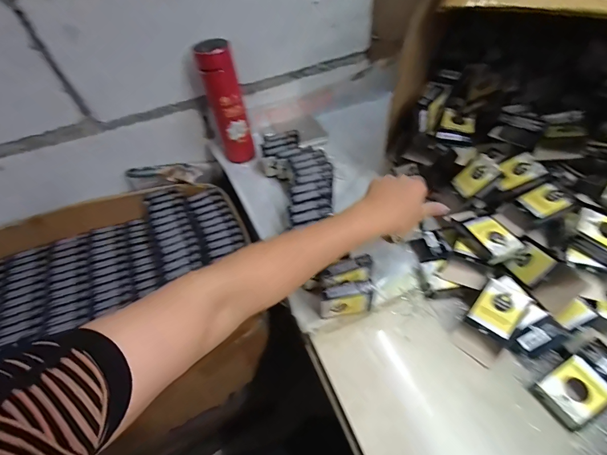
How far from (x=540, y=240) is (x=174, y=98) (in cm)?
71.0

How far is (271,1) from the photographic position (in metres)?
0.64

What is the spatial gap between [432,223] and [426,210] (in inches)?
3.62

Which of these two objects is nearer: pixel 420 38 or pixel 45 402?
pixel 45 402

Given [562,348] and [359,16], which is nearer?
[562,348]

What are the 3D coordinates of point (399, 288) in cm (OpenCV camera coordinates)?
(14.2, 8.9, 47.8)

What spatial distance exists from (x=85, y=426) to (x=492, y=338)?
41.1cm

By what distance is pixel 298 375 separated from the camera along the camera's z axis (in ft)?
2.70

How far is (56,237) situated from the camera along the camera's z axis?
0.68 meters

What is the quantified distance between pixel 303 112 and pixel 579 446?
73.9cm

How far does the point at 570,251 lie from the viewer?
0.41 m

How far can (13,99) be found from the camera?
545 millimetres

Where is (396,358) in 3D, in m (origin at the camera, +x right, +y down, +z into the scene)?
(0.120, 0.168, 0.417)

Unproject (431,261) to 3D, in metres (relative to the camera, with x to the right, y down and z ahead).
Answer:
(0.192, 0.051, 0.484)

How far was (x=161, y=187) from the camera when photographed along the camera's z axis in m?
0.70

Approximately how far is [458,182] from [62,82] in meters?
0.66

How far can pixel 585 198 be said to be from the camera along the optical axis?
422 mm

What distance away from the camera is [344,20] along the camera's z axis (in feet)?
2.42

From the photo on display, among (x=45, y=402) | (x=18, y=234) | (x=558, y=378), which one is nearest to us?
(x=45, y=402)

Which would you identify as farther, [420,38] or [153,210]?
[153,210]

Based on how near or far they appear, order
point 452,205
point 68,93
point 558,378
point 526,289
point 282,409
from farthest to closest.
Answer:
point 282,409
point 68,93
point 452,205
point 526,289
point 558,378

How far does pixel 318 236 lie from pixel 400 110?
0.935ft

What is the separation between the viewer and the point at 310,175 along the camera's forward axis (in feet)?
1.88
